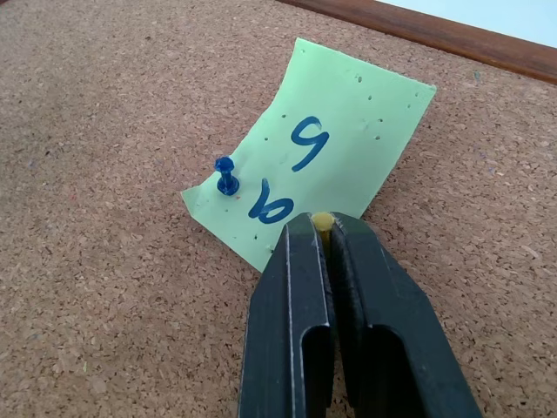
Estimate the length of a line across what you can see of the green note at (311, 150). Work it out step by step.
Real span ≈ 7.5 cm
Edges: (236, 251), (375, 66)
Span in pixels = sqrt((375 - 236)^2 + (251 - 66)^2) = 231 px
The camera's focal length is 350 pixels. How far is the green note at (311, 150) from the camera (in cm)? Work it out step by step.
Distance = focal length * real span / span in pixels = 350 * 7.5 / 231 = 11.4 cm
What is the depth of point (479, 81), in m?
0.13
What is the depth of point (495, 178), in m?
0.11
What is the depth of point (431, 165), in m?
0.11
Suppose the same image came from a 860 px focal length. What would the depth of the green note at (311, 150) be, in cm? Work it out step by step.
Distance = focal length * real span / span in pixels = 860 * 7.5 / 231 = 27.9 cm
